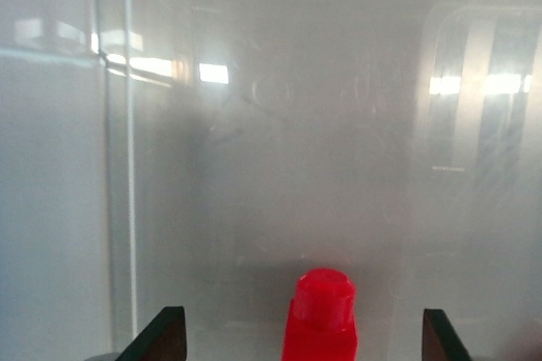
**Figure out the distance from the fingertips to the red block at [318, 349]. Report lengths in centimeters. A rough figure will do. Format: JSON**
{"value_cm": 1}

